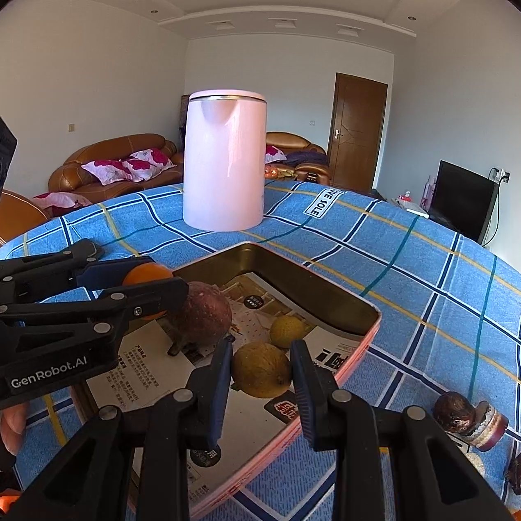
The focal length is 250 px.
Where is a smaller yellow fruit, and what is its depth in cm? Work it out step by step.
Position in the image: (286, 330)
Edge pixels: (271, 324), (300, 338)
Apparent size = sqrt((300 - 271)^2 + (338 - 324)^2) = 32 px
Physical size: about 2.5 cm
Distance from the camera = focal length * physical size / apparent size = 250 * 2.5 / 32 = 19.5 cm
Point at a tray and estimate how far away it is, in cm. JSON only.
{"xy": [337, 306], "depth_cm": 20.4}
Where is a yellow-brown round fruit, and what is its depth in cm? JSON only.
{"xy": [261, 368], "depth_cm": 10.6}
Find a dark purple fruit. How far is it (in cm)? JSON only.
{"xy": [201, 313], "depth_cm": 16.8}
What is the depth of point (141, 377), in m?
0.163
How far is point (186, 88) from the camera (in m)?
3.307
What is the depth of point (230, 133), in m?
0.301
